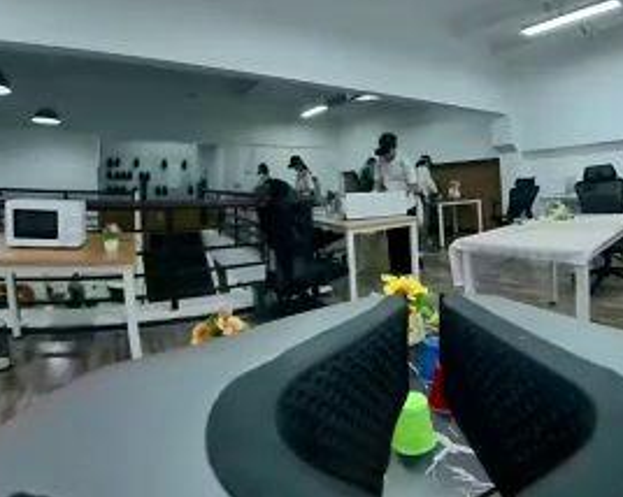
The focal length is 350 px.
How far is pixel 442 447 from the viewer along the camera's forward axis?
22.45 inches

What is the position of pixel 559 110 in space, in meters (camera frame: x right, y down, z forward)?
(3.611, -1.877, 4.026)

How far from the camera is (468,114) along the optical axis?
5457 mm

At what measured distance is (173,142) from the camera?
4.90 metres

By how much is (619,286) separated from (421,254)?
9.157ft

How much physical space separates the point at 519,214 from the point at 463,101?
1871 millimetres

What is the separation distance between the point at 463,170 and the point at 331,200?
3186 millimetres

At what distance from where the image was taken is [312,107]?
18.426 ft

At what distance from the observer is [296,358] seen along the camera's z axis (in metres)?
0.09

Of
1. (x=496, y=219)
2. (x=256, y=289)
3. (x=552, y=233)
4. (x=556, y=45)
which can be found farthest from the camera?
(x=496, y=219)

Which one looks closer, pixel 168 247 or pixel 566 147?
pixel 168 247

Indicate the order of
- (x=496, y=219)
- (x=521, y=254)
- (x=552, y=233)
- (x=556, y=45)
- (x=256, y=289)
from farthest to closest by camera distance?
(x=496, y=219) > (x=556, y=45) > (x=256, y=289) > (x=552, y=233) > (x=521, y=254)

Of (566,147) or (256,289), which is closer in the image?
(256,289)

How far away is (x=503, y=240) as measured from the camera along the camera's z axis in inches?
74.23

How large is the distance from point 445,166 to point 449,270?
2.85 m

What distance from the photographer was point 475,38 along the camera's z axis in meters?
4.19

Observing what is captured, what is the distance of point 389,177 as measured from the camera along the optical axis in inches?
146.10

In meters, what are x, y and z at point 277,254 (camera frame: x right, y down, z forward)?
(-0.250, 0.044, 2.787)

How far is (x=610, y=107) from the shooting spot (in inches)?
131.65

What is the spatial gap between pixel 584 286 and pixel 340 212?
2.61 metres

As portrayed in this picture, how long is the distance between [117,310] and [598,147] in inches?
231.44

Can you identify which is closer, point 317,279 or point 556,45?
point 317,279

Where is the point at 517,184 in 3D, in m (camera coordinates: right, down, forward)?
(2.875, -0.777, 4.378)
